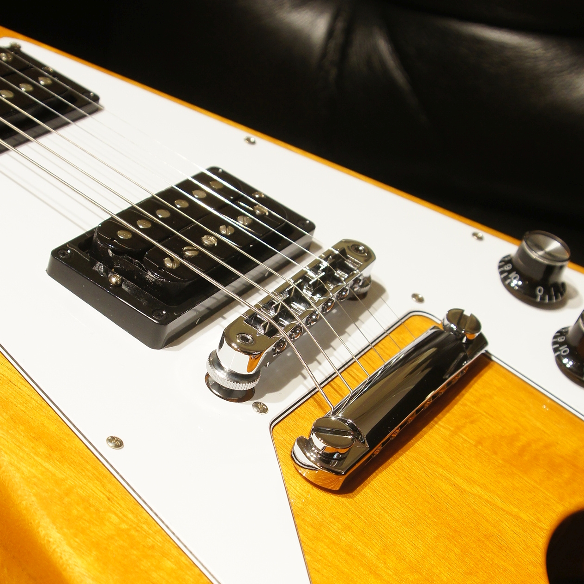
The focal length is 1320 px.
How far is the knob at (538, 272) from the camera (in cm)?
46.1
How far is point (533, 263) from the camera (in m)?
0.45
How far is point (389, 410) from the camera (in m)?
0.39
